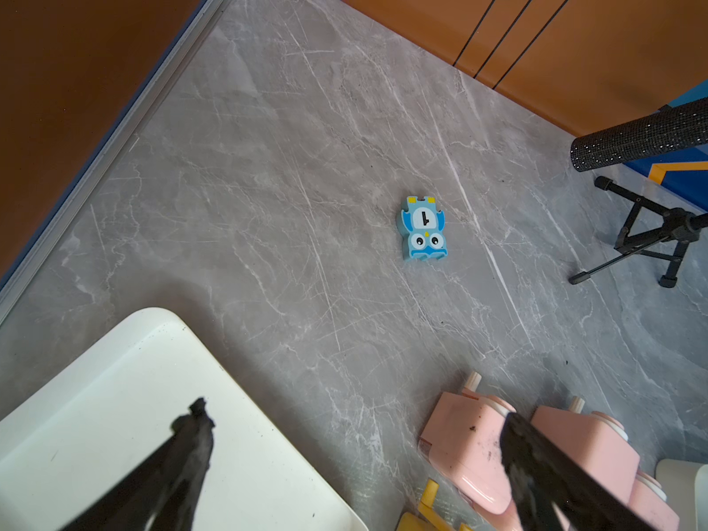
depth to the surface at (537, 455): 7.9 centimetres
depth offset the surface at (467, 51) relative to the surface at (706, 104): 17.0 centimetres
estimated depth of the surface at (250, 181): 32.6 centimetres
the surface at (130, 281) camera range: 28.1 centimetres
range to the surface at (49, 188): 30.9 centimetres
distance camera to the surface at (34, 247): 30.1 centimetres
